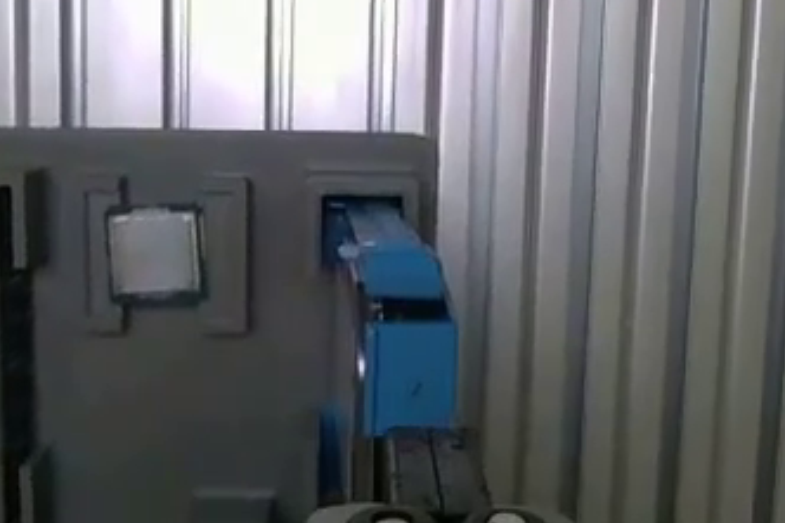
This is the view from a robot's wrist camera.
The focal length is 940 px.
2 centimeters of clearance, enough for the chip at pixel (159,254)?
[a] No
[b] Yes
[a]
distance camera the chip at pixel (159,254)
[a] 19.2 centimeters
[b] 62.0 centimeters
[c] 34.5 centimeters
[c]
